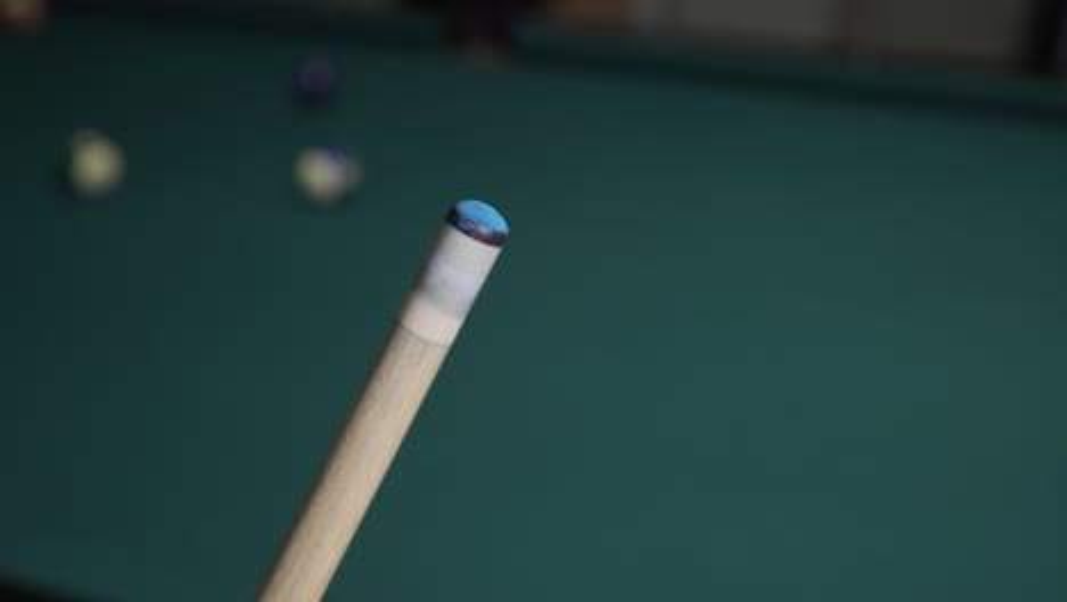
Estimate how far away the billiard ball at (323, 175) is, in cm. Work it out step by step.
Edge pixels: (293, 175), (362, 175)
Actual span ~ 5.7 cm
Apparent span = 362 - 293 = 69 px
Focal length ~ 2560 px
Distance = focal length * actual span / apparent span = 2560 * 5.7 / 69 = 211.5 cm
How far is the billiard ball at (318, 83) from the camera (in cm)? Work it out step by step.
Edge pixels: (315, 57), (315, 108)
Actual span ~ 4.6 cm
Apparent span = 108 - 57 = 51 px
Distance = focal length * actual span / apparent span = 2560 * 4.6 / 51 = 230.9 cm
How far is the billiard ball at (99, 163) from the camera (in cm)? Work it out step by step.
Edge pixels: (92, 129), (92, 197)
Actual span ~ 5.8 cm
Apparent span = 197 - 129 = 68 px
Distance = focal length * actual span / apparent span = 2560 * 5.8 / 68 = 218.4 cm
